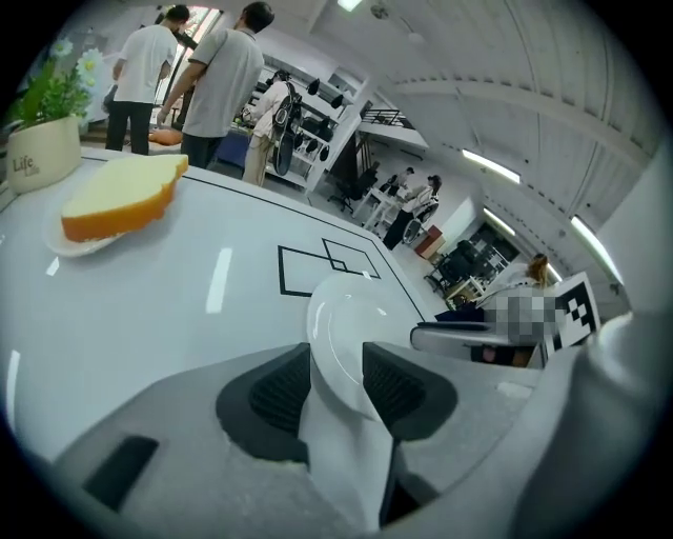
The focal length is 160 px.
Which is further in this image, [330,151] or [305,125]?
[330,151]

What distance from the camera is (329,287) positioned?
161 mm

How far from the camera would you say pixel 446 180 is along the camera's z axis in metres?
4.01

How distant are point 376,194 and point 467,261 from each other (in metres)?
2.53

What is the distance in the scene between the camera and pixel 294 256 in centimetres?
17.9

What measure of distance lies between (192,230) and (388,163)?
685.6 cm

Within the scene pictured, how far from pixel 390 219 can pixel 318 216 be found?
3.06m

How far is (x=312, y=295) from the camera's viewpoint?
0.472ft

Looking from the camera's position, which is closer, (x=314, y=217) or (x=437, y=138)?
(x=314, y=217)

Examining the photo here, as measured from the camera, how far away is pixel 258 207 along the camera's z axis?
0.683ft

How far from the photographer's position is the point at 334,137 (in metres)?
2.53

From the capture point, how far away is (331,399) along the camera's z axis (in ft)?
0.29

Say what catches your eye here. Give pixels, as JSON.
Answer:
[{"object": "table", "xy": [158, 268]}]

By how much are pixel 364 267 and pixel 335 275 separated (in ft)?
0.28

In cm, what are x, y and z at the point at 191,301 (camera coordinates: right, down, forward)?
(-9.8, 2.5, 8.5)

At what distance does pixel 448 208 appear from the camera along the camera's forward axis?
13.379 feet

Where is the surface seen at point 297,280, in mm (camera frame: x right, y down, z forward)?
(-39, 15, 155)

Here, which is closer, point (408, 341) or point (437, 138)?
point (408, 341)
